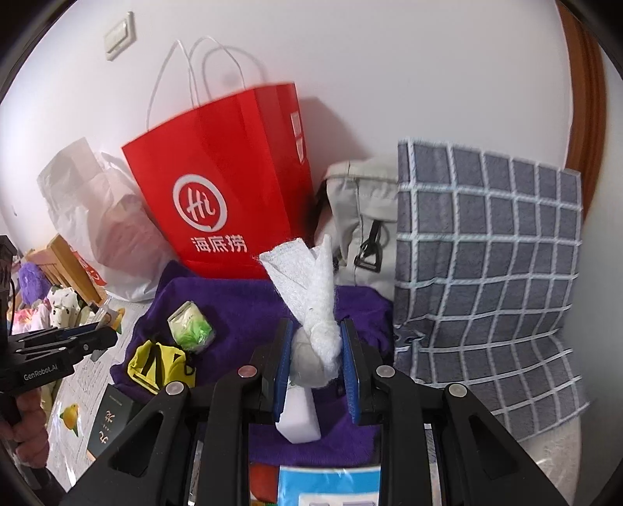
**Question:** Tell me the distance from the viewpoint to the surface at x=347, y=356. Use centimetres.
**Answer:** 8.6 cm

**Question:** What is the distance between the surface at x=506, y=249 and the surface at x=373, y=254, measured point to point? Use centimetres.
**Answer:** 15.2 cm

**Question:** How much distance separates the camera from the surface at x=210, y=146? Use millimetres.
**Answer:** 218 mm

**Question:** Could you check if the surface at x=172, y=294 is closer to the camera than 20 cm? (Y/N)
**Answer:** N

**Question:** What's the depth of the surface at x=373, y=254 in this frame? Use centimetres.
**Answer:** 27.4 cm

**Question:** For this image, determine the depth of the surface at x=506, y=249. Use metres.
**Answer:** 0.183 m

